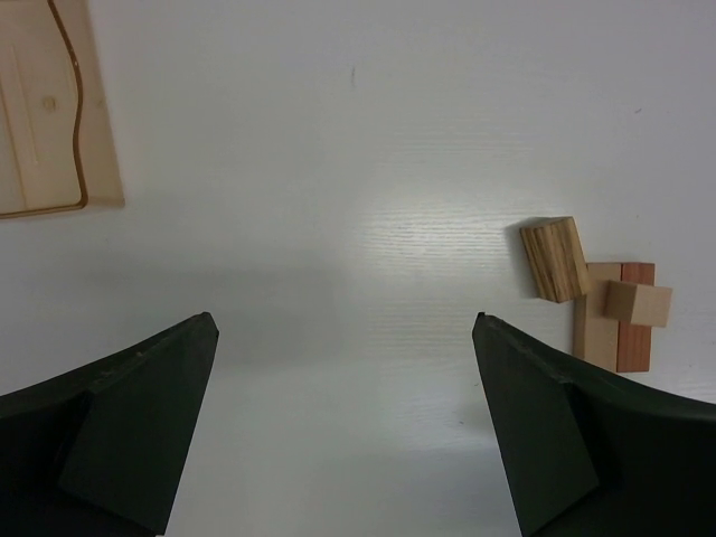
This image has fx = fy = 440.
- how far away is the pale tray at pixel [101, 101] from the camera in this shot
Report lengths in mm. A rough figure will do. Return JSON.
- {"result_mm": 298}
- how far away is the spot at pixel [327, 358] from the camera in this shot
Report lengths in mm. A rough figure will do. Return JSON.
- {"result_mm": 336}
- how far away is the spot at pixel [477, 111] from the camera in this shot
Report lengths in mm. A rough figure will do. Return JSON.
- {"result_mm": 335}
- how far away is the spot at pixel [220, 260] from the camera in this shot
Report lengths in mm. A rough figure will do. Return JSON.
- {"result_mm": 321}
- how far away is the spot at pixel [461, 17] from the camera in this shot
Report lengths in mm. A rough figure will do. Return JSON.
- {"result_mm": 327}
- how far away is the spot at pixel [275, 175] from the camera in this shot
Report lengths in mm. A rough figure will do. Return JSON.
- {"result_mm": 321}
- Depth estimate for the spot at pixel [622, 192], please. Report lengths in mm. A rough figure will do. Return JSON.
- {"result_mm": 355}
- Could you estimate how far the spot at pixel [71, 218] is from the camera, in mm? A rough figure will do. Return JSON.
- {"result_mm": 306}
